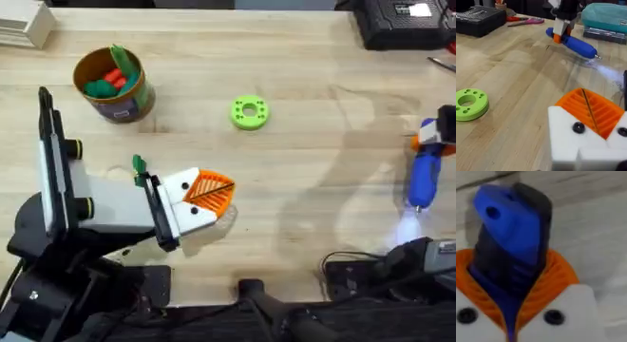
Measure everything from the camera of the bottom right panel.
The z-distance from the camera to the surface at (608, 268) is 10 in.
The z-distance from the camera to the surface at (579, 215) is 8 in.
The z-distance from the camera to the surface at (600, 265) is 10 in.
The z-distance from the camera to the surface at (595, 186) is 8 in.
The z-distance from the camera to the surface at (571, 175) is 8 in.
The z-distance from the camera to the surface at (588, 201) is 8 in.
